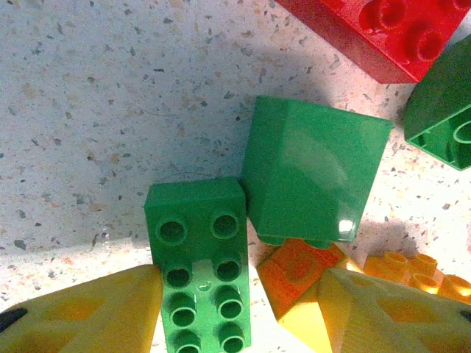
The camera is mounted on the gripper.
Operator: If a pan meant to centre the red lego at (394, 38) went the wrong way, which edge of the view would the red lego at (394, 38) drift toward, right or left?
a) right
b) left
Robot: a
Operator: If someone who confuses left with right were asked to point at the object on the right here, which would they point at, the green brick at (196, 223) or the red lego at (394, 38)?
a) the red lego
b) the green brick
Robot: b
